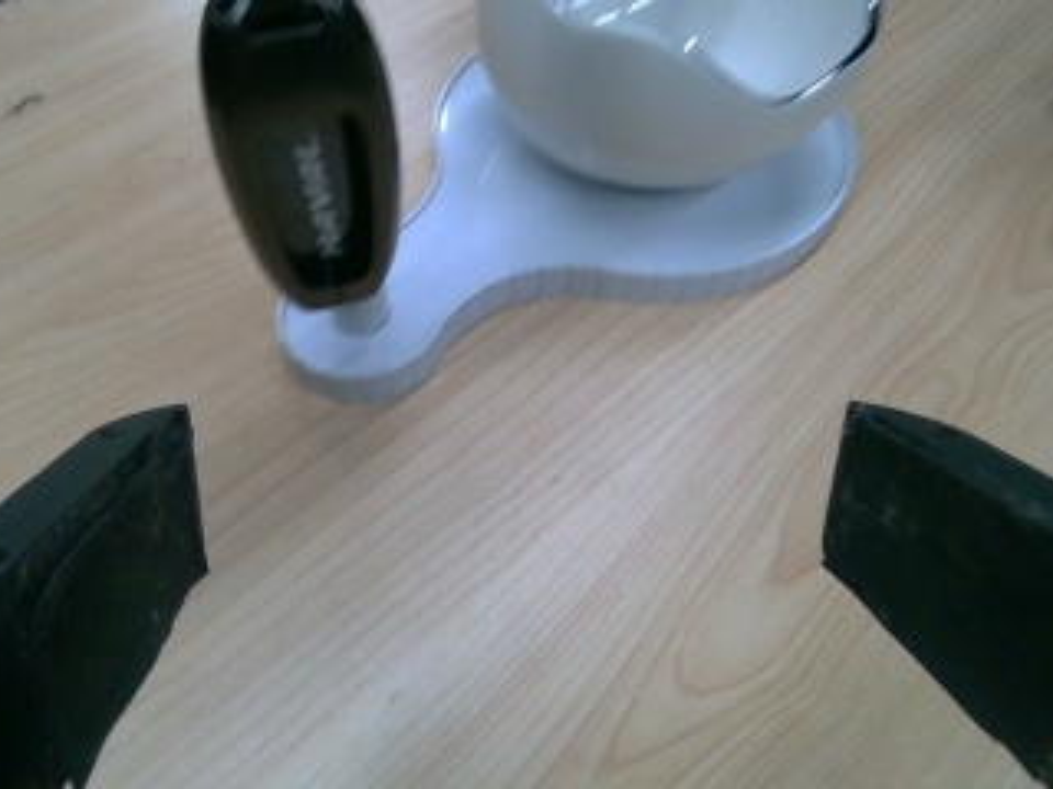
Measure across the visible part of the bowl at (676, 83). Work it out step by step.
True size: about 10.8 cm
Opposite edges: (501, 93), (844, 93)
Apparent size = 844 - 501 = 343 px
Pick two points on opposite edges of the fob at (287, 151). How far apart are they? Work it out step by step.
True size: about 4.0 cm
Opposite edges: (217, 161), (397, 138)
Apparent size = sqrt((397 - 217)^2 + (161 - 138)^2) = 181 px
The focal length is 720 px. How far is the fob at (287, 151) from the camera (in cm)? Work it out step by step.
Depth = focal length * true size / apparent size = 720 * 4.0 / 181 = 15.9 cm
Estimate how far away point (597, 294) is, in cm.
26.2
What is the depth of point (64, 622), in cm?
6.5
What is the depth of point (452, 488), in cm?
22.5
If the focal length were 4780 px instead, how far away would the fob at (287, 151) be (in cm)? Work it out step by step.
Depth = focal length * true size / apparent size = 4780 * 4.0 / 181 = 105.6 cm
